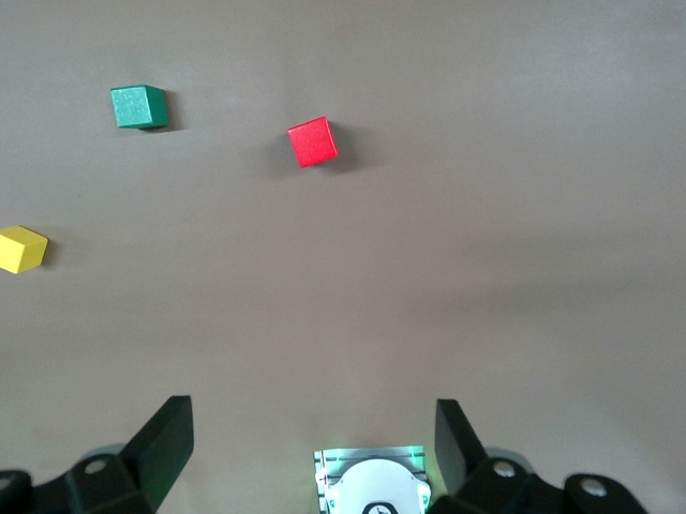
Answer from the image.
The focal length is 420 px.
<question>To pick up the red block, how wide is it across?</question>
<answer>58 millimetres</answer>
